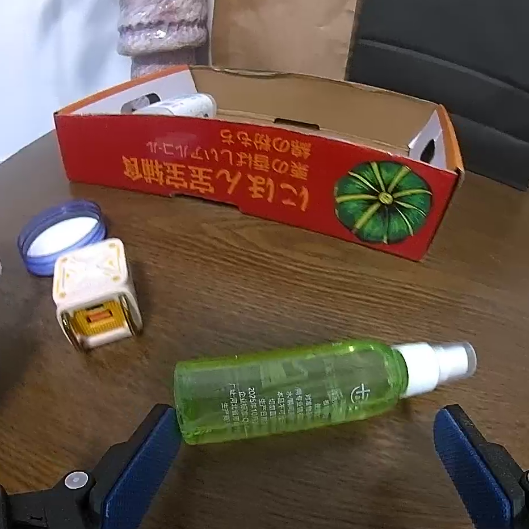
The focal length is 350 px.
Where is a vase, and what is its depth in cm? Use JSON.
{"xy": [163, 27], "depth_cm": 30.7}
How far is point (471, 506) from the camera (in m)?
0.077
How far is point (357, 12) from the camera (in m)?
0.310
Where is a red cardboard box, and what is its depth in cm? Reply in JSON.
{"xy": [346, 160], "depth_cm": 18.5}
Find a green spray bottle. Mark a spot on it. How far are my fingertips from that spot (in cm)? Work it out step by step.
Where the fingertips would meet: pixel (311, 405), depth ~ 12.9 cm
Green spray bottle: pixel (242, 396), depth ~ 11.2 cm
Forward = object depth - fingertip depth = 11.2 - 12.9 = -1.7 cm
Right of the fingertips ~ -2.3 cm
Down from the fingertips ~ -0.8 cm
Distance = sqrt(forward**2 + right**2 + down**2) = sqrt((-1.7)**2 + (-2.3)**2 + (-0.8)**2) = 3.0 cm
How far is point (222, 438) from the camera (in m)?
0.113
